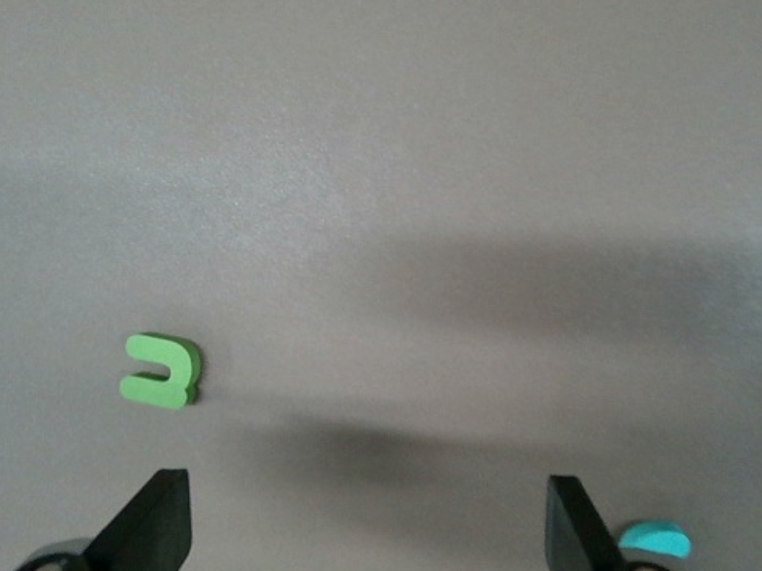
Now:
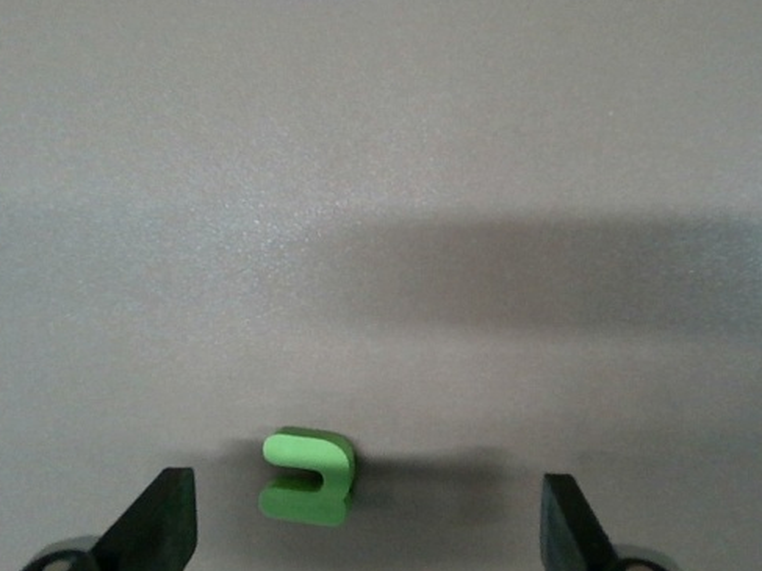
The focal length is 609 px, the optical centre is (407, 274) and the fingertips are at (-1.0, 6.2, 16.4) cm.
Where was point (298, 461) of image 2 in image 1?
[153, 356]
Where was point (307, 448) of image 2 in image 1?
[160, 346]
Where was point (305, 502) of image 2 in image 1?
[154, 388]
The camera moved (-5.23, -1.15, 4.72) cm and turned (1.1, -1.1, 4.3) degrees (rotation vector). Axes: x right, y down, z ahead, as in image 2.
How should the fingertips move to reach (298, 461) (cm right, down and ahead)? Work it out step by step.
In image 1: (153, 356)
Lens distortion: small
Corrected for the turn = (153, 356) rotated by (-1.1, 1.1, -4.3) degrees = (173, 386)
Disparity in x = 173 - 298 = -125 px
Pixels from centre = 173 - 407 = -234 px
Depth = (focal length · move right - pixels from centre · move ahead) / disparity = (609 · (-5.23) - (-234) · 4.72) / (-125) = (-3185.07 - (-1104.48)) / (-125) = -2080.59 / (-125) = 16.6 cm
Right of the camera = (x - centre x) · depth / focal length = (298 - 407) · 16.6 / 609 = -3.0 cm
Down from the camera = (y - centre y) · depth / focal length = (461 - 274) · 16.6 / 609 = 5.1 cm
From the fingertips = (right, down, depth) - fingertips = (-3.0, 5.1, 16.6) - (-1.0, 6.2, 16.4) = (-2.0, -1.1, 0.2) cm
Between the fingers? maybe
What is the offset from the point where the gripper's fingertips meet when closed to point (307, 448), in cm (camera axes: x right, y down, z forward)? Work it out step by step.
In image 1: (160, 346)
Lens distortion: small
Corrected for the turn = (160, 346) rotated by (-1.1, 1.1, -4.3) degrees = (179, 375)
Disparity in x = 179 - 307 = -128 px
Pixels from centre = 179 - 407 = -228 px
Depth = (focal length · move right - pixels from centre · move ahead) / disparity = (609 · (-5.23) - (-228) · 4.72) / (-128) = (-3185.07 - (-1076.16)) / (-128) = -2108.91 / (-128) = 16.5 cm
Right of the camera = (x - centre x) · depth / focal length = (307 - 407) · 16.5 / 609 = -2.7 cm
Down from the camera = (y - centre y) · depth / focal length = (448 - 274) · 16.5 / 609 = 4.7 cm
From the fingertips = (right, down, depth) - fingertips = (-2.7, 4.7, 16.5) - (-1.0, 6.2, 16.4) = (-1.7, -1.5, 0.1) cm
Between the fingers? maybe
